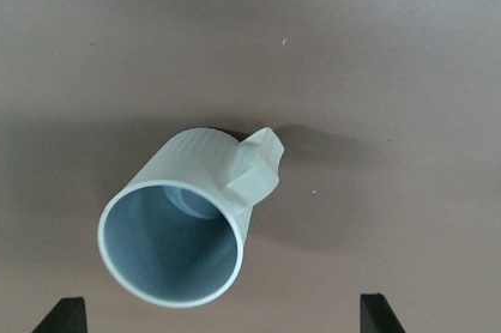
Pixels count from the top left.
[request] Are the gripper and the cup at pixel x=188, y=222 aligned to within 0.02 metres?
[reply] no
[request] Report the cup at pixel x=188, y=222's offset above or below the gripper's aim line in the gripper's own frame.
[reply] down 3.0 centimetres
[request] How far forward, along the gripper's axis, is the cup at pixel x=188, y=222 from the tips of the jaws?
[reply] 18.9 centimetres
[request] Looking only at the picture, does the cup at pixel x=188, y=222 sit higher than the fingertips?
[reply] yes
